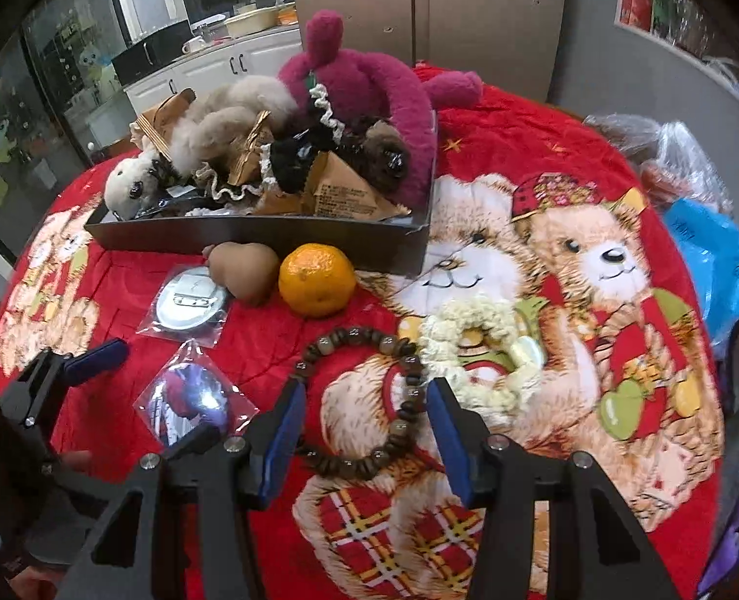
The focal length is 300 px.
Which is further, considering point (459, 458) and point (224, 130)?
point (224, 130)

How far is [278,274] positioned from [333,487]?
0.115 metres

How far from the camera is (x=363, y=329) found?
149 millimetres

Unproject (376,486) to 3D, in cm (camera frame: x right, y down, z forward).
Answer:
(0.3, 8.3, 11.5)

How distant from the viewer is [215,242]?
0.575 ft

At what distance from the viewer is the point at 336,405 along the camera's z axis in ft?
0.445

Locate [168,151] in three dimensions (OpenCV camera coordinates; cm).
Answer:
(-15.5, -11.7, 17.3)

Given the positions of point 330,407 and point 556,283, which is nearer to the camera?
point 330,407

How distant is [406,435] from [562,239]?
0.164m

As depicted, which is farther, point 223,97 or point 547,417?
point 223,97

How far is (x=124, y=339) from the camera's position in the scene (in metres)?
0.161

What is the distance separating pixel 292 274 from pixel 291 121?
0.134 meters

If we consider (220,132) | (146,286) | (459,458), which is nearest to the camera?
(459,458)

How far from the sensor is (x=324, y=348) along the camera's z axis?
14.6cm

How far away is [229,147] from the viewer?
161 mm

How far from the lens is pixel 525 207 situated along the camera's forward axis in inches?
7.56

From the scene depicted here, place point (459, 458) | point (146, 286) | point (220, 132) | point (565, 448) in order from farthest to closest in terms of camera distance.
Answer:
point (146, 286), point (220, 132), point (565, 448), point (459, 458)

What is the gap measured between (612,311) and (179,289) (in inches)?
11.12

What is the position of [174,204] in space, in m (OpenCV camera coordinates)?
(-0.142, -0.071, 0.178)

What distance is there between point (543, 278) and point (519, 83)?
1.055m

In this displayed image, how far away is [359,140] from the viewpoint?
0.151 meters

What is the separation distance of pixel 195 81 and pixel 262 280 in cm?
180.5

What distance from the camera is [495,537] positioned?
0.043 metres
